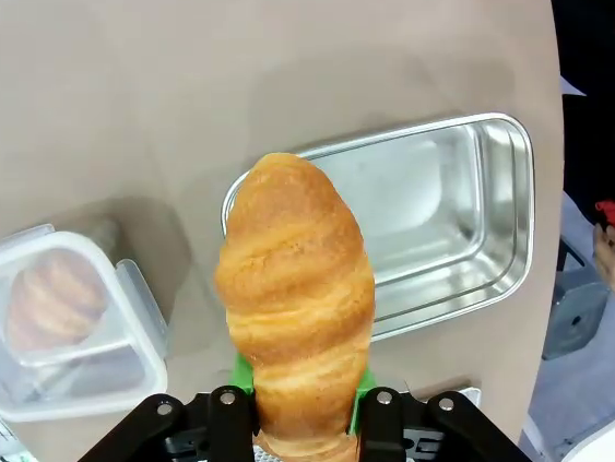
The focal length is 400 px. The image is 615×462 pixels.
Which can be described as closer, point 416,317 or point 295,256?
point 295,256

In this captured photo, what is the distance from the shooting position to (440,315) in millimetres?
246

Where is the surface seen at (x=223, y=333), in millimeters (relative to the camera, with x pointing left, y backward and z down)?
(65, -294, 79)

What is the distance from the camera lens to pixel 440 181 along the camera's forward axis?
266 mm

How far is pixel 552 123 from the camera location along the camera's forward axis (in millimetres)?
262

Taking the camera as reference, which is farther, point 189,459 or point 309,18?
point 309,18

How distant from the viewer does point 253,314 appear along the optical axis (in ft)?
0.353

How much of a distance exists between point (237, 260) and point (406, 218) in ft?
0.621

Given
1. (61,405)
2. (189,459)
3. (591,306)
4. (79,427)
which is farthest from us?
(591,306)

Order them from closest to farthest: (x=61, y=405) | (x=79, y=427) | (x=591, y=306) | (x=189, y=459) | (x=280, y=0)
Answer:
1. (x=189, y=459)
2. (x=280, y=0)
3. (x=61, y=405)
4. (x=79, y=427)
5. (x=591, y=306)

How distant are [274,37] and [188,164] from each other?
0.096 meters

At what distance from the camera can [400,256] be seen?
0.929ft

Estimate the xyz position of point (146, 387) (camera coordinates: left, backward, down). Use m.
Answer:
(0.106, -0.233, 0.103)

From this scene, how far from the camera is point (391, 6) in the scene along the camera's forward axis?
0.720ft

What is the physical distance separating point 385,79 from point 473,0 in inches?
3.51

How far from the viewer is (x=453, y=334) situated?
0.326 meters

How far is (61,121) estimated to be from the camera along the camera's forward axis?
0.219 m

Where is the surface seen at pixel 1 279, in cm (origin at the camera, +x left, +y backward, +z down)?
(24.3, -24.7, 3.7)

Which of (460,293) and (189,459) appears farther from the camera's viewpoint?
(460,293)

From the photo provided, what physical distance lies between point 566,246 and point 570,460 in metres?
0.865

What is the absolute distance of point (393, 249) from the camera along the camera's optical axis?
0.924ft

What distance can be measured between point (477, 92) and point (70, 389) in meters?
0.369
